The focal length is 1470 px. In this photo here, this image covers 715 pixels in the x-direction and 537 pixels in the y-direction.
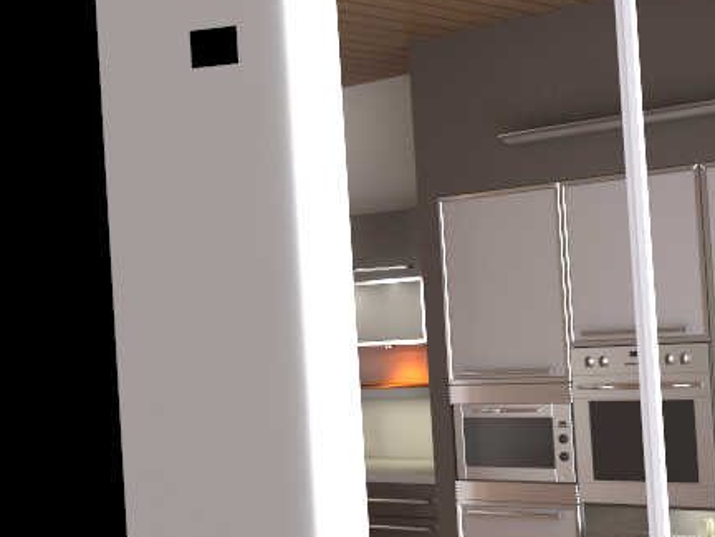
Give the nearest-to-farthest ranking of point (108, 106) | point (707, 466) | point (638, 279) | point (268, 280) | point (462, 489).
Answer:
1. point (108, 106)
2. point (268, 280)
3. point (638, 279)
4. point (707, 466)
5. point (462, 489)

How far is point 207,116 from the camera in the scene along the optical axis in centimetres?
240

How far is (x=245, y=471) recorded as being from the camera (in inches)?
94.5

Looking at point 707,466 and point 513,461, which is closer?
point 707,466

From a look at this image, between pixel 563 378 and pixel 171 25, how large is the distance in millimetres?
3513

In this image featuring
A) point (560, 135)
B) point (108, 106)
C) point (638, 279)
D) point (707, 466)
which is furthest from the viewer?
point (560, 135)

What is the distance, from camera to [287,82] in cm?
254

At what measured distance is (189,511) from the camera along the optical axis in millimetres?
2306

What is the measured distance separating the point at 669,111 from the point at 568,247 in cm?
69

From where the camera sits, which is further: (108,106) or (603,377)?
(603,377)

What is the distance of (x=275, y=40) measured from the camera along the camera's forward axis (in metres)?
2.52

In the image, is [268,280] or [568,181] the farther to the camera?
[568,181]

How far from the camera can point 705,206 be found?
5179mm

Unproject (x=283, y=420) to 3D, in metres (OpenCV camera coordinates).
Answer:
(-0.12, 0.26, 2.47)

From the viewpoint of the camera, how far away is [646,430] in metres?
3.45

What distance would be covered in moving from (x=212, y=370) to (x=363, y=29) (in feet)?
11.7

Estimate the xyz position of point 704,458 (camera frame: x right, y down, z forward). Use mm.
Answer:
(1232, 674, 5188)

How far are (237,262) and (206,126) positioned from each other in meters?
0.23

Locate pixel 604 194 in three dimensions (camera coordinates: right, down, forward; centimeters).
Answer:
(92, -27, 547)

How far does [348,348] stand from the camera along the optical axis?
8.68 feet

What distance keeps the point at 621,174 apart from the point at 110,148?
3.45 m

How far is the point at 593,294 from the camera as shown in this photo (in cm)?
551

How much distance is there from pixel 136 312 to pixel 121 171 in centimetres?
22
